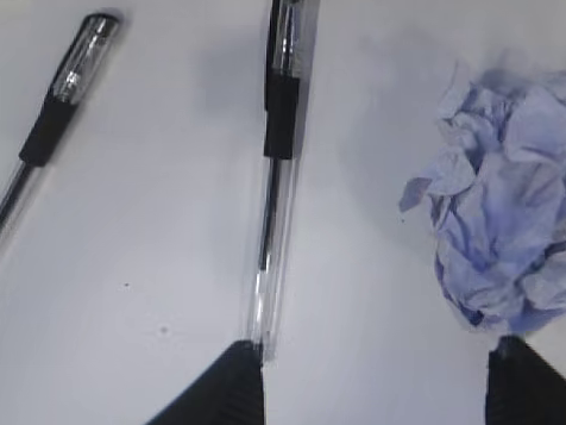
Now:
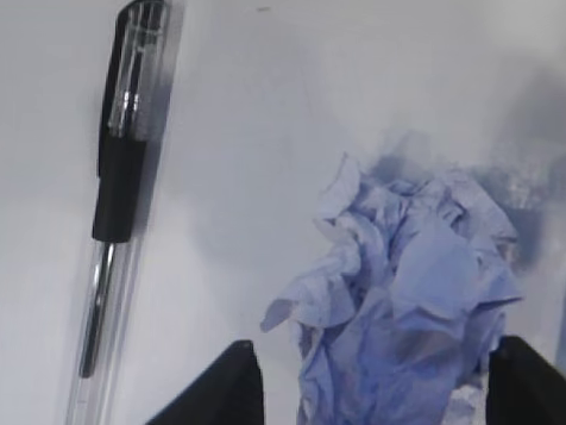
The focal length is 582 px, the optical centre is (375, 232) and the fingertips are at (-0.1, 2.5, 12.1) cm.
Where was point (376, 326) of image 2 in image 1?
[494, 179]
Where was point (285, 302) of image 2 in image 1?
[418, 181]
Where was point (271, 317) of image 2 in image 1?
[408, 196]
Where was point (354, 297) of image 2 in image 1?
[474, 167]
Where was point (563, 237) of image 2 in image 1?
out of view
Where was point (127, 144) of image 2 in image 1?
[286, 80]
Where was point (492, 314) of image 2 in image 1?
out of view
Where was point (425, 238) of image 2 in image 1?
[529, 102]
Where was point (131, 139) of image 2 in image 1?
[289, 76]
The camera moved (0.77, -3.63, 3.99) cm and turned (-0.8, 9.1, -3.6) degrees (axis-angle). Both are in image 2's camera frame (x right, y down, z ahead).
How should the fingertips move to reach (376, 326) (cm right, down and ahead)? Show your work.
In image 1: (494, 179)
Lens distortion: small
Without the rotation = (494, 179) rotated by (0.8, -9.1, 3.6) degrees = (403, 176)
Disparity in y = 176 − 326 = -150 px
Pixels from centre = 176 − 232 = -56 px
Depth = (focal length × move down − pixels from centre × move ahead) ÷ disparity = (582 × (-3.63) − (-56) × 3.99) ÷ (-150) = (-2112.66 − (-223.44)) ÷ (-150) = -1889.22 ÷ (-150) = 12.6 cm
Right of the camera = (x − centre x) × depth ÷ focal length = (376 − 375) × 12.6 ÷ 582 = 0.0 cm
Down from the camera = (y − centre y) × depth ÷ focal length = (326 − 232) × 12.6 ÷ 582 = 2.0 cm
Offset = (right, down, depth) − fingertips = (0.0, 2.0, 12.6) − (-0.1, 2.5, 12.1) = (0.1, -0.5, 0.5) cm
Between the fingers? maybe
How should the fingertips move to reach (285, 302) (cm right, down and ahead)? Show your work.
In image 1: (418, 181)
Lens distortion: small
Without the rotation = (418, 181) rotated by (0.8, -9.1, 3.6) degrees = (329, 173)
Disparity in y = 173 − 302 = -129 px
Pixels from centre = 173 − 232 = -59 px
Depth = (focal length × move down − pixels from centre × move ahead) ÷ disparity = (582 × (-3.63) − (-59) × 3.99) ÷ (-129) = (-2112.66 − (-235.41)) ÷ (-129) = -1877.25 ÷ (-129) = 14.6 cm
Right of the camera = (x − centre x) × depth ÷ focal length = (285 − 375) × 14.6 ÷ 582 = -2.3 cm
Down from the camera = (y − centre y) × depth ÷ focal length = (302 − 232) × 14.6 ÷ 582 = 1.8 cm
Offset = (right, down, depth) − fingertips = (-2.3, 1.8, 14.6) − (-0.1, 2.5, 12.1) = (-2.2, -0.7, 2.5) cm
Between the fingers? no
